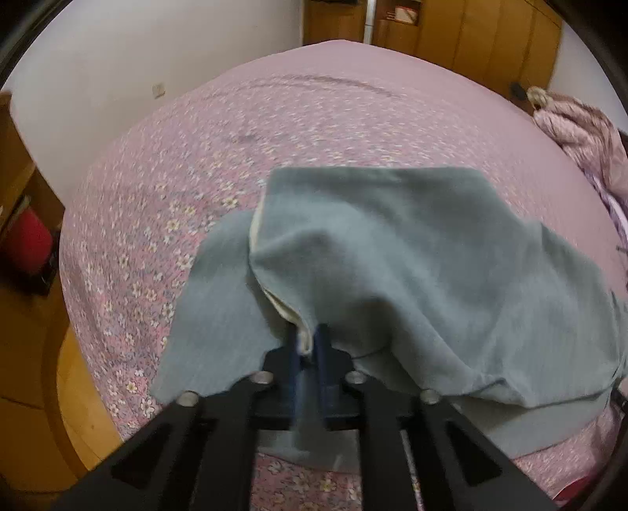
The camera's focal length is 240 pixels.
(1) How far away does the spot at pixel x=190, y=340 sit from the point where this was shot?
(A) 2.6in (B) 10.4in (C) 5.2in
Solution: C
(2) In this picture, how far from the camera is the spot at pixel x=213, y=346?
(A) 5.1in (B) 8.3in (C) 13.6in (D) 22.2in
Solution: A
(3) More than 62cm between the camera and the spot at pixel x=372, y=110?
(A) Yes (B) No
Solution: B
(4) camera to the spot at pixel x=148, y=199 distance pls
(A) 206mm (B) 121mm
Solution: A
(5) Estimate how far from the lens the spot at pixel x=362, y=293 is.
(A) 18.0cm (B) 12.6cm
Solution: B
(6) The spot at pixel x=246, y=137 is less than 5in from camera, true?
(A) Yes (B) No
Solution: B
